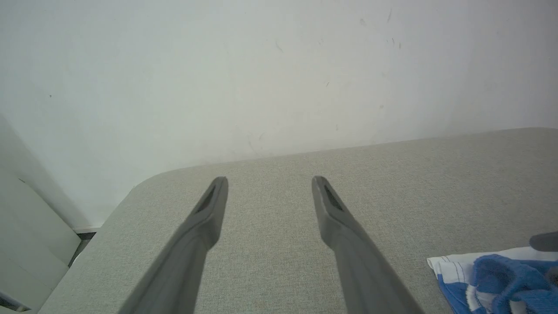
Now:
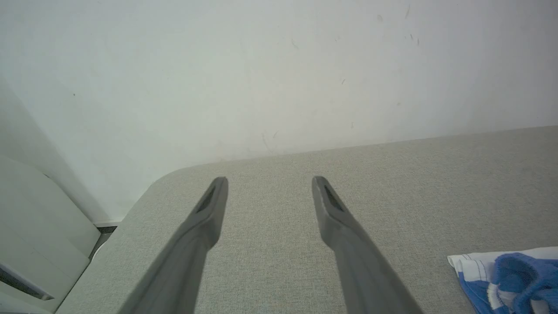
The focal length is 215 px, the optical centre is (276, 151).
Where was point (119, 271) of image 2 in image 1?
[95, 281]
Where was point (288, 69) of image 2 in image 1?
[273, 72]
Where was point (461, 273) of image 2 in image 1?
[440, 275]
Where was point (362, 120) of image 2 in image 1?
[347, 122]
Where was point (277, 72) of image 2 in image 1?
[262, 74]
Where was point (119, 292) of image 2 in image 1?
[95, 303]
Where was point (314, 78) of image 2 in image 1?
[298, 80]
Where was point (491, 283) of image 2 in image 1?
[469, 285]
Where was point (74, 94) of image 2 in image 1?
[50, 95]
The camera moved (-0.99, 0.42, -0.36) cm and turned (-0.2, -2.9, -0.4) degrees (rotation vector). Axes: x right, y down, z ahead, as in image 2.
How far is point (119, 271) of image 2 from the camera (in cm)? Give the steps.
Match in image 1: (95, 281)
Lens distortion: too large to triangulate
Estimated depth ≈ 31.3 cm
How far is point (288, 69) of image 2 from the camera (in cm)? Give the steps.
Match in image 1: (273, 72)
Lens distortion: small
Without the rotation = (273, 72) rotated by (0.2, 2.9, 0.4) degrees = (284, 71)
Shift in x = 284 - 288 = -4 px, too small to triangulate
Estimated depth ≈ 54.8 cm
